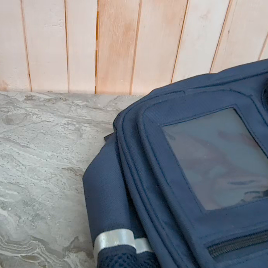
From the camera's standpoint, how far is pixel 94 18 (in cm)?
42.7

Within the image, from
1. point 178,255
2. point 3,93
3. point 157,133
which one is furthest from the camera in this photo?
point 3,93

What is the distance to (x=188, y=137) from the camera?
23.1 centimetres

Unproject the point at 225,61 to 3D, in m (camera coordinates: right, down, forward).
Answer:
(0.155, -0.116, 0.495)

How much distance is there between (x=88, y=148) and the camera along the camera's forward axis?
32.5 cm

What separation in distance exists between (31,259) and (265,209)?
0.18 m

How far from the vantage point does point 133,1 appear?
1.393 ft

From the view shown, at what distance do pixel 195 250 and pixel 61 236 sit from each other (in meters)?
0.12

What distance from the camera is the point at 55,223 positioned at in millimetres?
231

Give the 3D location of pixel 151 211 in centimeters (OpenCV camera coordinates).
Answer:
(1.0, 4.8, 17.1)

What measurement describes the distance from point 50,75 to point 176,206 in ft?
1.21

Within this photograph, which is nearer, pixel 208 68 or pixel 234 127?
pixel 234 127

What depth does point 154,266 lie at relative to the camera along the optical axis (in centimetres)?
15.3

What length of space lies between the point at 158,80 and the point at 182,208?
34.6cm

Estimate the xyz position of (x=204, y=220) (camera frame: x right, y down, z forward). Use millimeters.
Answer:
(45, 54, 178)

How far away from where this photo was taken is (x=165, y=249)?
15.7cm

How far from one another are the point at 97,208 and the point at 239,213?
0.320 feet

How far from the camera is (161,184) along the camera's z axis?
0.18m

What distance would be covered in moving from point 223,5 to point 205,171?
1.089ft

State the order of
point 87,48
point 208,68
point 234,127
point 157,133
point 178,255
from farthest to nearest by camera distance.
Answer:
point 208,68
point 87,48
point 234,127
point 157,133
point 178,255

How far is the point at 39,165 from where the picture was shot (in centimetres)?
28.9

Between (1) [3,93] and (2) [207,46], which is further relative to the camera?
(2) [207,46]

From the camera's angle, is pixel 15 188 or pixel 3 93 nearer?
pixel 15 188
